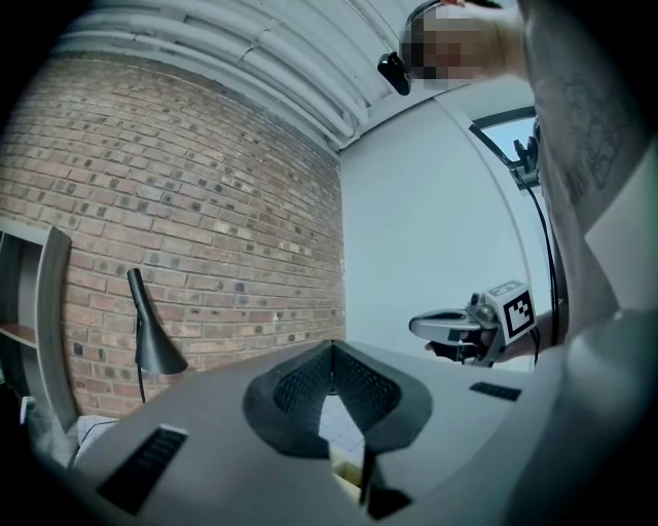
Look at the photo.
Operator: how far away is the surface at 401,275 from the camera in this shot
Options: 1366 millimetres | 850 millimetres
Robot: 850 millimetres
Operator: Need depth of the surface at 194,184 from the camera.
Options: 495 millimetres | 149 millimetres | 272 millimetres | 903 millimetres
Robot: 495 millimetres
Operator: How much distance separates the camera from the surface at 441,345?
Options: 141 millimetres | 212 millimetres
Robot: 212 millimetres
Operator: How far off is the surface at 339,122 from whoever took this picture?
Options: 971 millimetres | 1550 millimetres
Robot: 971 millimetres
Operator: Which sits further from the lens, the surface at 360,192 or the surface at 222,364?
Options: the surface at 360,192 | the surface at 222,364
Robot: the surface at 360,192
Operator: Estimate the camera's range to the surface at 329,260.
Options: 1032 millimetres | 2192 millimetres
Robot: 1032 millimetres
